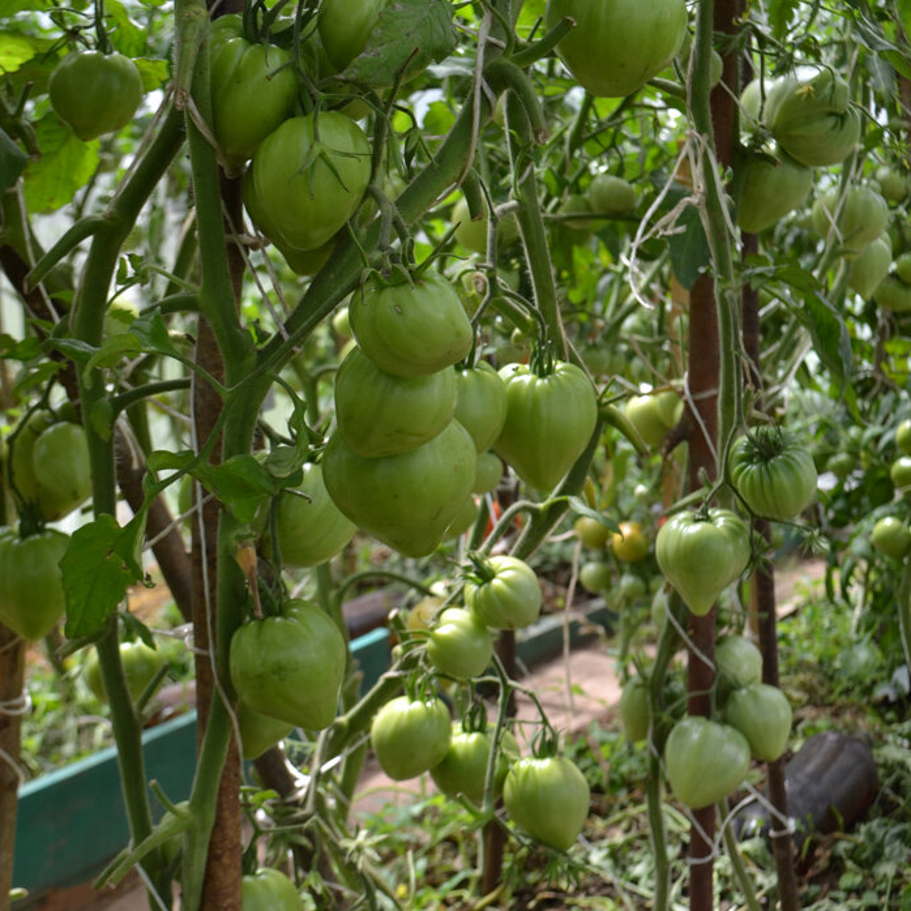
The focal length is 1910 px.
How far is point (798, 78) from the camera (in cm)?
156.0
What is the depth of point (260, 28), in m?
1.117
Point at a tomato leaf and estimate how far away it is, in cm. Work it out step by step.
Position in the image: (99, 571)
Edge pixels: (72, 636), (140, 513)
Span in pixels = √((140 − 72)² + (636 − 513)²) = 141 px
Physical span ≈ 7.8 cm
Distance from the camera = focal length × physical span / span in pixels = 1910 × 7.8 / 141 = 105.7 cm
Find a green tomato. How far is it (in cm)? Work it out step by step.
Position in the image: (403, 490)
Edge pixels: (329, 494), (471, 483)
Span in pixels = √((471 − 329)² + (494 − 483)²) = 142 px
Physical span ≈ 8.0 cm
Distance from the camera = focal length × physical span / span in pixels = 1910 × 8.0 / 142 = 107.6 cm
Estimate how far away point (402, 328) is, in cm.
100.5
